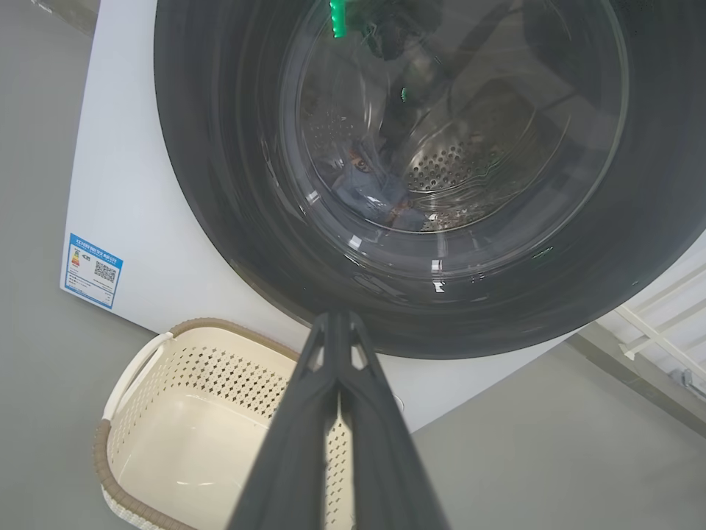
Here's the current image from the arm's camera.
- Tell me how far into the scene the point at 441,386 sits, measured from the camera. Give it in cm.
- 50.9 centimeters.
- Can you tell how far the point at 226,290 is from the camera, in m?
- 0.435 meters.
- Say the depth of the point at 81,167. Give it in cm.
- 35.3 centimeters.
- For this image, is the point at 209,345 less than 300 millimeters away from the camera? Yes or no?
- No.
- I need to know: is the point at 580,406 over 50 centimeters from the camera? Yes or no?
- Yes.
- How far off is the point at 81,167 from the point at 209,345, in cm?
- 24.3 centimeters.
